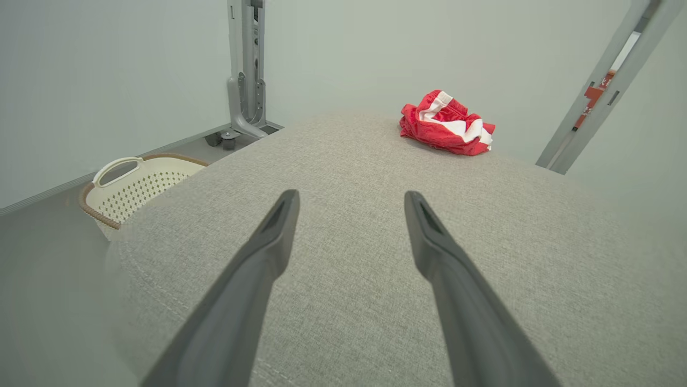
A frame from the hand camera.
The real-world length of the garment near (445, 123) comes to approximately 16 cm.
